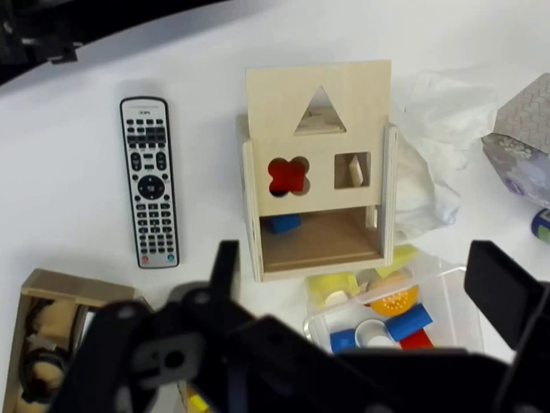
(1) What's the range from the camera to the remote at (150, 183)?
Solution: ~0.481 meters.
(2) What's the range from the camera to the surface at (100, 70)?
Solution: ~0.452 meters.
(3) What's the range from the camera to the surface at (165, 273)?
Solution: ~0.549 meters.
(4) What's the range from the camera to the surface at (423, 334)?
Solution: ~0.615 meters.
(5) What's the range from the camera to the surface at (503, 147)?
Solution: ~0.489 meters.
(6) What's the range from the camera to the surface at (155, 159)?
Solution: ~0.474 meters.
